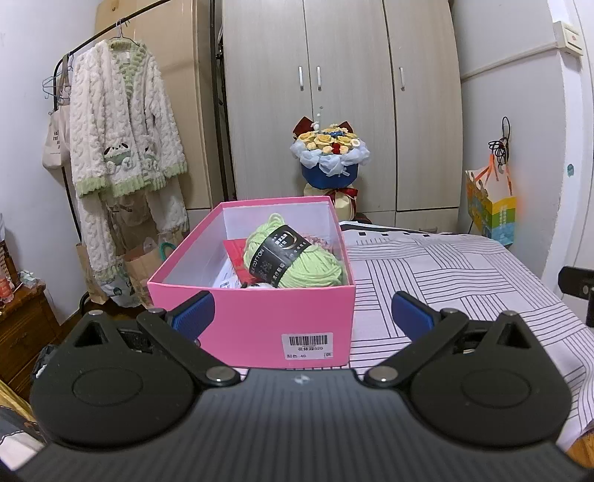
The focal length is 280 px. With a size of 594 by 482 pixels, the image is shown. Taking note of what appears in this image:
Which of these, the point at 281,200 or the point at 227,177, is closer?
the point at 281,200

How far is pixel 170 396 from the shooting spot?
4.8 cm

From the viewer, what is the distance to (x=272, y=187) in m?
1.148

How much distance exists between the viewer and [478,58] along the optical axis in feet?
2.650

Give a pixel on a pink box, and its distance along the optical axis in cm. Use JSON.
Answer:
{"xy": [256, 319], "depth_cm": 23.9}

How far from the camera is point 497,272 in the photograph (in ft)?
1.322

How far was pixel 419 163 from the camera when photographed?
110.3cm

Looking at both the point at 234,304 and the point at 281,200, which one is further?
the point at 281,200

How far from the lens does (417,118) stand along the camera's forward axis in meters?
1.033

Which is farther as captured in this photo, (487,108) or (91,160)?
(487,108)

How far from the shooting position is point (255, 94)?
1.013 meters

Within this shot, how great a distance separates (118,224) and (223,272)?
47.84 inches

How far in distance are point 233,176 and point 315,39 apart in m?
0.676

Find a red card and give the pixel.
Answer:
(238, 256)

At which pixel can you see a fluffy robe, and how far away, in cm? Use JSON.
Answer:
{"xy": [123, 130], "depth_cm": 81.5}

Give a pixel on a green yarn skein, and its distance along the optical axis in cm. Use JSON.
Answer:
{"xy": [297, 260], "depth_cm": 30.3}

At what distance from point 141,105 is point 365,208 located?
1050 millimetres

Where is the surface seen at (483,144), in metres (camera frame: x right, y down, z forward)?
(0.759, -0.348, 0.920)

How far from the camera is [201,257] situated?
0.384m

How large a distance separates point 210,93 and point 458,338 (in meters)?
1.404

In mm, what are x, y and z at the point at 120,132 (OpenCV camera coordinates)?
(-647, -346, 802)
